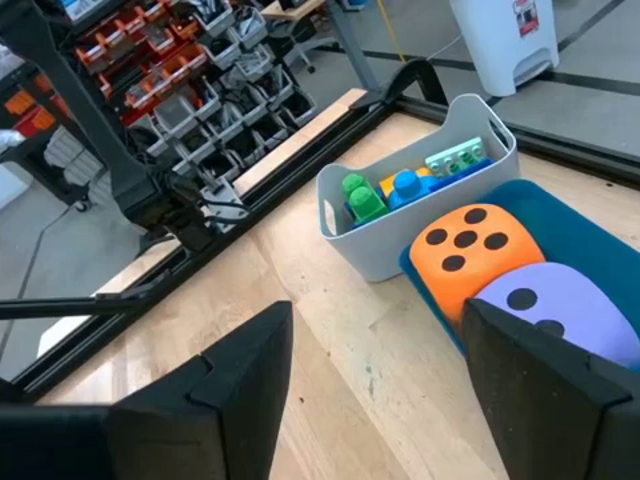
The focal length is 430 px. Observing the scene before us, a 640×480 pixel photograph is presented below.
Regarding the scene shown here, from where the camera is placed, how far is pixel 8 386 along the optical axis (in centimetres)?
62.4

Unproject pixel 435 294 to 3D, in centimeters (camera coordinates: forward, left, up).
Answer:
(30.5, -8.3, -3.9)

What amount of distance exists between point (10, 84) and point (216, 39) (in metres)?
1.112

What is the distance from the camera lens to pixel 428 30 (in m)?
3.132

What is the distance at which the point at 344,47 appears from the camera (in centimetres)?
253.4

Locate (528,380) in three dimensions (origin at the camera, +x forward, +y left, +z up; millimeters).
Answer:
(72, -36, -24)

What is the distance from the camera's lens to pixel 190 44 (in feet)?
6.650

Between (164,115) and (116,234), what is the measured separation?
57.05 inches

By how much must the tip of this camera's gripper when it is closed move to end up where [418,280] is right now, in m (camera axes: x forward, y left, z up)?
(0.230, -0.064, -0.013)

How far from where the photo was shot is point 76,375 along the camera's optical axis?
636mm

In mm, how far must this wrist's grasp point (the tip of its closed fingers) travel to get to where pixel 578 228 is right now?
248

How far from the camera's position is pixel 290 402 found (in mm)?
400

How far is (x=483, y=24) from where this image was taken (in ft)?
6.108

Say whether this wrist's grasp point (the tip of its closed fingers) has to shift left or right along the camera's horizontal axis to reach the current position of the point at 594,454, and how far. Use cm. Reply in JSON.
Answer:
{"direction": "right", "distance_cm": 2.4}

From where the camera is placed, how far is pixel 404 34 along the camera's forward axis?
334.4cm

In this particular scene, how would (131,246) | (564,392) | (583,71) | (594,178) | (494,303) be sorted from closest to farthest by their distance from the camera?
(564,392)
(494,303)
(594,178)
(583,71)
(131,246)

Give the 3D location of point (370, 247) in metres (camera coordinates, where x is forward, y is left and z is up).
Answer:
(0.408, -0.048, -0.007)

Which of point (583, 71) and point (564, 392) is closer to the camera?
point (564, 392)

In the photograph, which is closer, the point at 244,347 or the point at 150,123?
the point at 244,347

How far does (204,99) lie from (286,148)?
1557mm

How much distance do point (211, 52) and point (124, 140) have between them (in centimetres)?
166.4

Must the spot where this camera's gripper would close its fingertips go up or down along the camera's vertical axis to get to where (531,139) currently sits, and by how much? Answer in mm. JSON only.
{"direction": "up", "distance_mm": 126}

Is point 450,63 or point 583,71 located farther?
point 450,63

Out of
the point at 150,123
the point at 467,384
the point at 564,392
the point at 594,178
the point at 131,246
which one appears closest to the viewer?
the point at 564,392

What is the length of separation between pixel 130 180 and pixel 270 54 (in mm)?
1778

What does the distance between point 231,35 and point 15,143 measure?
2.623 metres

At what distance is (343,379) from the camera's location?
38.7cm
